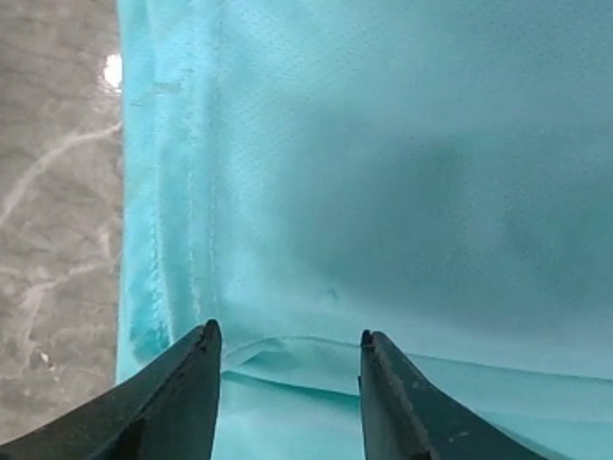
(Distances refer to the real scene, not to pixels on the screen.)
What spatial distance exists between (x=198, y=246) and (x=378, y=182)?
1.97 inches

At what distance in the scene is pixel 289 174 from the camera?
0.168 m

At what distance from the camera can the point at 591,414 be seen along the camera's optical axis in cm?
19.1

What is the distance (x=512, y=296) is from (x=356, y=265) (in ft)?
0.136

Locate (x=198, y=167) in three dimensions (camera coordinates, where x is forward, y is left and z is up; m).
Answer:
(0.169, 0.027, 0.015)

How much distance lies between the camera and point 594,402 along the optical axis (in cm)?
18.9

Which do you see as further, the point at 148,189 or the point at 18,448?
the point at 148,189

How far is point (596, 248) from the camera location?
0.167 m

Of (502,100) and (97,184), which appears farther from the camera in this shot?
(97,184)

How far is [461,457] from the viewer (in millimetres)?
78

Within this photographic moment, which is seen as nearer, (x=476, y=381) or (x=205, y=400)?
(x=205, y=400)

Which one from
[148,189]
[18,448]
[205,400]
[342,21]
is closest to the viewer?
[18,448]

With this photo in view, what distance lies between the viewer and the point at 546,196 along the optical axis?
16.3cm

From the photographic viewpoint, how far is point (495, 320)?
177 millimetres

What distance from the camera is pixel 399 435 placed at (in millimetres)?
87

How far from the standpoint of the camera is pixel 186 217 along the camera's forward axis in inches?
6.87

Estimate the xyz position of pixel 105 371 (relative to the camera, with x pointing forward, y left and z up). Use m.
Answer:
(0.214, 0.064, -0.046)

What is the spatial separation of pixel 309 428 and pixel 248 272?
0.058 m

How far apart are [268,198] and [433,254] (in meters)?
0.045

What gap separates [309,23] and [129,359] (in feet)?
0.374

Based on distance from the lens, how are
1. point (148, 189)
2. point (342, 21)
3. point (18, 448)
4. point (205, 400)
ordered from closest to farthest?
point (18, 448) → point (205, 400) → point (342, 21) → point (148, 189)

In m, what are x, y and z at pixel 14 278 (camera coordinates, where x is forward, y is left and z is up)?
(0.202, 0.088, -0.015)

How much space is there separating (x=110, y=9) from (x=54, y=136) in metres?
0.038
